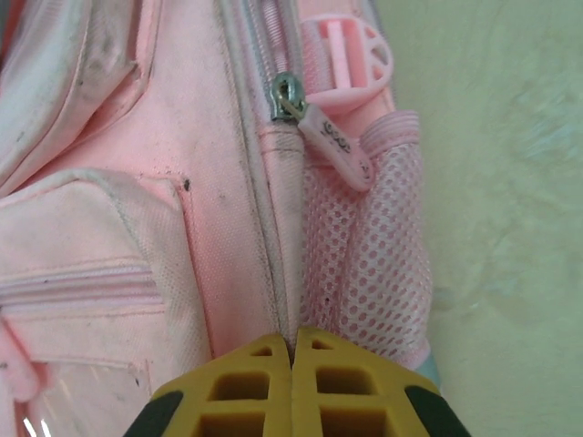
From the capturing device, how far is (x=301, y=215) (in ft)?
0.290

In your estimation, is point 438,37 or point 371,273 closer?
point 371,273

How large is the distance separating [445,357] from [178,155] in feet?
0.389

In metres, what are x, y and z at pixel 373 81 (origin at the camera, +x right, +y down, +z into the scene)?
(0.028, -0.043, 0.113)

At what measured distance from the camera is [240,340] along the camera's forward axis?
0.093 meters

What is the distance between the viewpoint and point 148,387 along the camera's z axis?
11.1cm

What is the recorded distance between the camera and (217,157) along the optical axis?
0.092 metres

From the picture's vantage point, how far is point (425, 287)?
0.102 meters

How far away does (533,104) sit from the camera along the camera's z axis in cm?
13.0

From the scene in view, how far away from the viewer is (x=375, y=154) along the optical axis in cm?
10.6

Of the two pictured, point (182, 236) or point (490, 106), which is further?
point (490, 106)

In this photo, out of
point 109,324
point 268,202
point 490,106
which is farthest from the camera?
point 490,106

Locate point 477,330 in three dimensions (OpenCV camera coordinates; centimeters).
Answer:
(6.9, 4.2, 12.8)

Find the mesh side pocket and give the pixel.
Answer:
(373, 264)

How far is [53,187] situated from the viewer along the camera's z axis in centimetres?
11.7

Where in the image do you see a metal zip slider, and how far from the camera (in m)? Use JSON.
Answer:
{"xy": [290, 94], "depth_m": 0.087}

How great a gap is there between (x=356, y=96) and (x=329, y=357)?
7.8cm

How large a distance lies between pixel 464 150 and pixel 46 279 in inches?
6.53

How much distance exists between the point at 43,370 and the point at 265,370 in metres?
0.133
